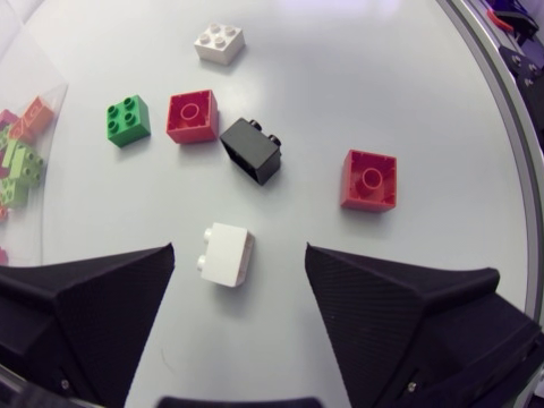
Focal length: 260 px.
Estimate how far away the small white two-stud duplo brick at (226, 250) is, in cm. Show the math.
Physical span ~ 3.2 cm
Opposite edges: (218, 283), (232, 226)
Span in the image = sqrt((232 - 218)**2 + (283 - 226)**2) = 59 px
Distance = focal length * physical span / span in the image = 260 * 3.2 / 59 = 14.1 cm
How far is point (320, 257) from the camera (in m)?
0.093
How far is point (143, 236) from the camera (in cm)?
17.4
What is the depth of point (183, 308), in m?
0.155
